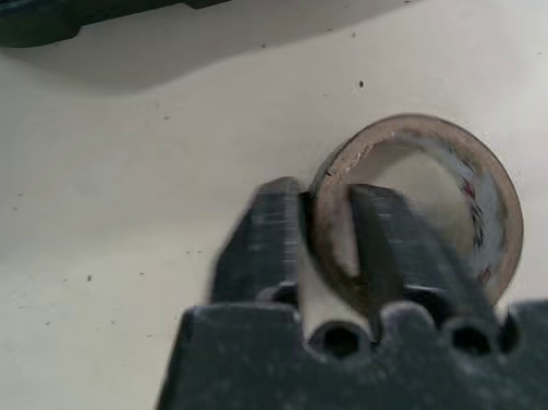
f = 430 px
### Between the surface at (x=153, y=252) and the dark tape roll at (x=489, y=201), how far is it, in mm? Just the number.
89

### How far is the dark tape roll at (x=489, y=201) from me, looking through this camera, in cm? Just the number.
11.5

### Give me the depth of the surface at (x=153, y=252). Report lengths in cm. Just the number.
10.8

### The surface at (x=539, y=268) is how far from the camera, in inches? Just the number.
4.7

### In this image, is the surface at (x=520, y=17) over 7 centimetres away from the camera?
yes

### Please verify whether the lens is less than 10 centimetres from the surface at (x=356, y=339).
yes

